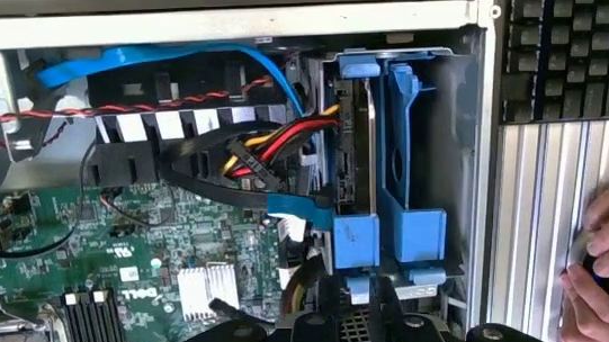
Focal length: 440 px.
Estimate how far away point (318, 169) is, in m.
0.256
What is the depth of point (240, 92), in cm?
23.6
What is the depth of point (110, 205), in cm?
31.9
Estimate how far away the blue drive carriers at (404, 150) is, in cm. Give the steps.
True span ≈ 9.9 cm
Opposite edges: (395, 63), (417, 262)
Span in the image = √((417 - 395)² + (262 - 63)²) = 200 px
Depth = focal length × true span / span in the image = 440 × 9.9 / 200 = 21.8 cm
